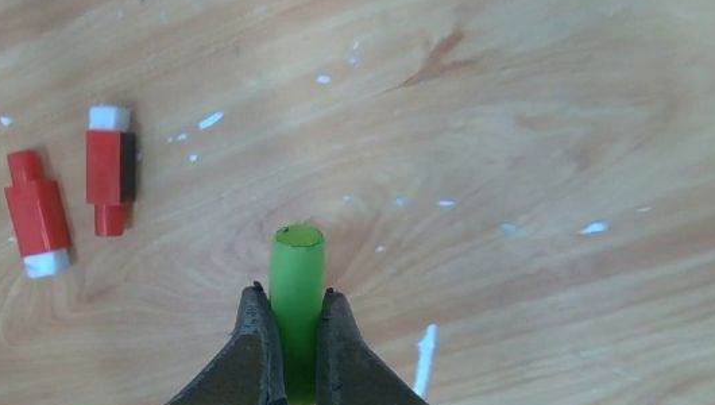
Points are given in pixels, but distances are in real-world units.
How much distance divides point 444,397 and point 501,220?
61mm

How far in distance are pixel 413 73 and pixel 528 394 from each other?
0.109m

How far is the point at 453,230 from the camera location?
188mm

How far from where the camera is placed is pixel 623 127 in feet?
0.606

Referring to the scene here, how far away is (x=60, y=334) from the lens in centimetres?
19.2

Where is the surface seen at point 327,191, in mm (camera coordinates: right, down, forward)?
(-10, -3, 187)

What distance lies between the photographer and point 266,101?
185mm

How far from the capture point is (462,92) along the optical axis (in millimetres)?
184

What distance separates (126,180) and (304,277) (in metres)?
0.092

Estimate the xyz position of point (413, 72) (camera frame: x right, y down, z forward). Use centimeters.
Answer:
(1.7, -4.0, 18.4)

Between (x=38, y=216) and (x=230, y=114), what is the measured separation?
6.9cm

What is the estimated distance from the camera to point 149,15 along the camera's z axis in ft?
0.602

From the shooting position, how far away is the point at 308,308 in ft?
0.393

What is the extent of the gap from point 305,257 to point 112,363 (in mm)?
116

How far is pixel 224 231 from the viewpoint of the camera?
18.8cm

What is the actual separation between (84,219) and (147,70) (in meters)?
0.054

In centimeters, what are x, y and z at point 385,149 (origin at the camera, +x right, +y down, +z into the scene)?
(0.8, -1.7, 18.6)

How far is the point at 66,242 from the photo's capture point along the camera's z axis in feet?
0.609
